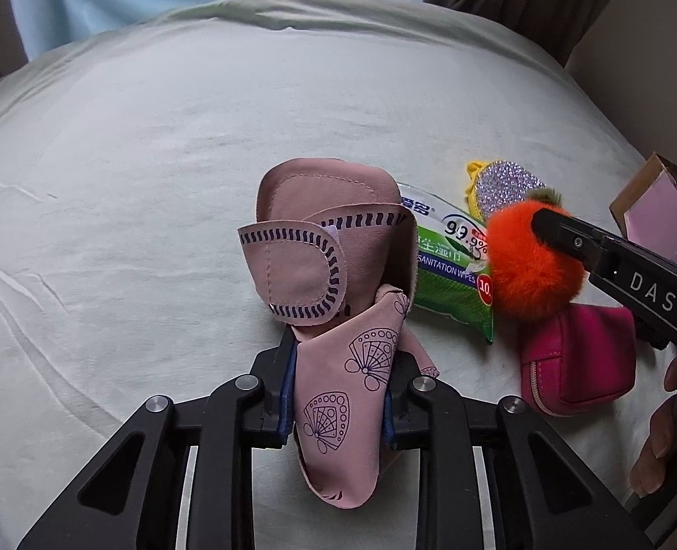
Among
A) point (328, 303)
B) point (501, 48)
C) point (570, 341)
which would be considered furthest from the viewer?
point (501, 48)

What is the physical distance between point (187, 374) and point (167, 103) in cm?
20.7

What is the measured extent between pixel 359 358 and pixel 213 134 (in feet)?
0.550

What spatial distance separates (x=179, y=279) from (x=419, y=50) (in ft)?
1.348

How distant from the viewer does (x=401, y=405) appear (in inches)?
3.08

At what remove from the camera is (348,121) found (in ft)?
0.636

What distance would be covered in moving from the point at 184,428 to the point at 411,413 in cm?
6.3

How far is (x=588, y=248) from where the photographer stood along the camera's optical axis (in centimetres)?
11.1

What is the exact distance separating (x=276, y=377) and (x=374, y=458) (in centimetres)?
3.9

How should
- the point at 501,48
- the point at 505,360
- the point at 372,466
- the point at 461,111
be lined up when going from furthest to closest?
the point at 501,48 → the point at 461,111 → the point at 505,360 → the point at 372,466

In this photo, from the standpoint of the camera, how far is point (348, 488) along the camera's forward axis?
0.076 m

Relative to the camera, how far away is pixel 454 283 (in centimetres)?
14.3

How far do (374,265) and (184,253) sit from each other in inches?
3.74

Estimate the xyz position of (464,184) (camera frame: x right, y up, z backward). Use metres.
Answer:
(0.087, 0.061, -0.186)

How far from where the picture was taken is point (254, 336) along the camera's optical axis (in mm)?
123

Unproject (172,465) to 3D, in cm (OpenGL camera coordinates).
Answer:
(-4.3, -5.0, -5.7)

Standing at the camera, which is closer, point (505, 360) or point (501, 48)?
point (505, 360)

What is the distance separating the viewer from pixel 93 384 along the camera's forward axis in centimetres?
9.7

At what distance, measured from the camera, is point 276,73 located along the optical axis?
221 mm

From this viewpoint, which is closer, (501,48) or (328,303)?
(328,303)

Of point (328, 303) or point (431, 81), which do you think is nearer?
point (328, 303)

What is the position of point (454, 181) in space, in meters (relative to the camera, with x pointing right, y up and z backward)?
(0.078, 0.062, -0.184)

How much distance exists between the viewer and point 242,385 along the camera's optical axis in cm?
7.6
